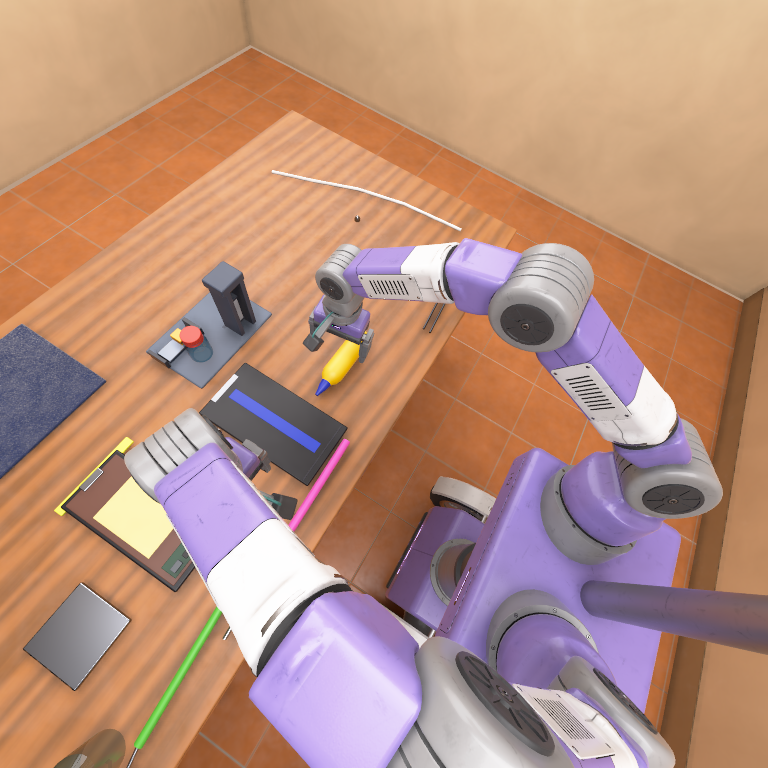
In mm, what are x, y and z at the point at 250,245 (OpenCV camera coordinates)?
(-377, -391, 1083)

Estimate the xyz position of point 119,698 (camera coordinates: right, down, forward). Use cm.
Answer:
(-45.0, 53.5, 65.2)

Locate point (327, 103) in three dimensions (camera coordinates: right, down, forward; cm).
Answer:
(-38.5, -191.3, 261.3)

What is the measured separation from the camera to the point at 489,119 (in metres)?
2.320

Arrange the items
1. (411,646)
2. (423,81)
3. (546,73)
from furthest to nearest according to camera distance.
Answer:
(423,81) > (546,73) > (411,646)

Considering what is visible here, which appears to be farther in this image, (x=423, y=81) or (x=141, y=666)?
(x=423, y=81)

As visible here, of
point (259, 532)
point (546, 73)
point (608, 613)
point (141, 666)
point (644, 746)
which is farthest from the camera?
point (546, 73)

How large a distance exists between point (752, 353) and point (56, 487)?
9.543 ft

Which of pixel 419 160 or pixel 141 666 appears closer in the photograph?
pixel 141 666

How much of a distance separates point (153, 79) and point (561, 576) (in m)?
3.233

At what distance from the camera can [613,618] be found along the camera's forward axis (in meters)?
0.551

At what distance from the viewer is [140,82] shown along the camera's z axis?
89.58 inches

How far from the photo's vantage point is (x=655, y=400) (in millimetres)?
468

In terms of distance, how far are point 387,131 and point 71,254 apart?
2006mm

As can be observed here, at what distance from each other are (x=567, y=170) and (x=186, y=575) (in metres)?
2.724

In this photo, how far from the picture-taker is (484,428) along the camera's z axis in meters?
1.773

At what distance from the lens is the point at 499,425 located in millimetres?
1789

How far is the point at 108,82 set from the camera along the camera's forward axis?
83.98 inches

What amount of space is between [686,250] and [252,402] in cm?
268.7

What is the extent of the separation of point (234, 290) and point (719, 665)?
196.4 centimetres

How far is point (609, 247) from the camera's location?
2.386 m

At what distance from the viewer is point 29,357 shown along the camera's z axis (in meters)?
0.864
